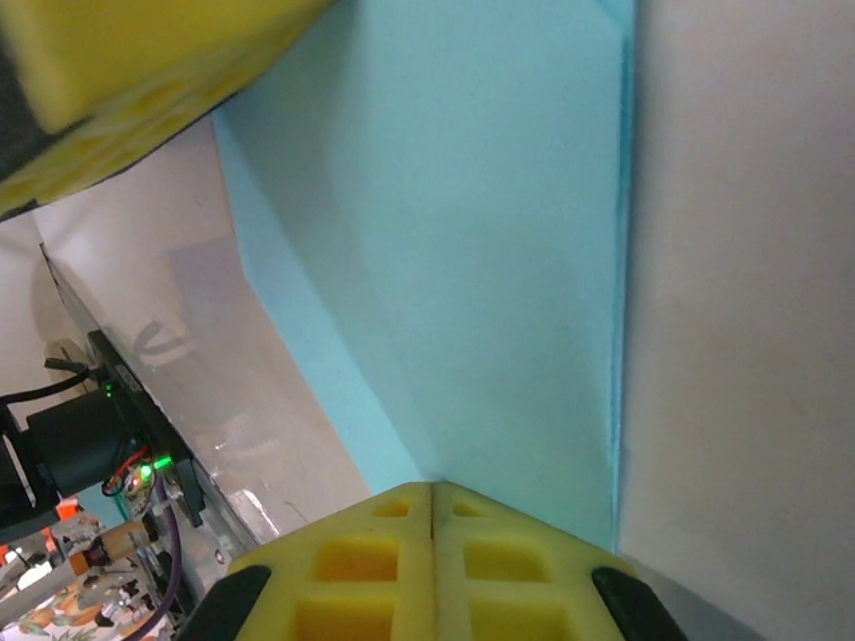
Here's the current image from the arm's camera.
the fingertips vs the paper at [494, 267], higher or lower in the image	lower
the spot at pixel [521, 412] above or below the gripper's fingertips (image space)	above
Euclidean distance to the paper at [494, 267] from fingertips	5 cm
